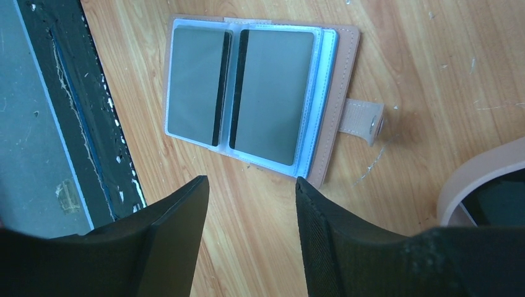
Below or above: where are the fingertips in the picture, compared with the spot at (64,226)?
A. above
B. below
A
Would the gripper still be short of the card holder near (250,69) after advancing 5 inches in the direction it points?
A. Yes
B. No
B
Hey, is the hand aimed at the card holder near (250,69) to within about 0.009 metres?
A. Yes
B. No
B
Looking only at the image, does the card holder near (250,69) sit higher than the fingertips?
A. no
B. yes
B
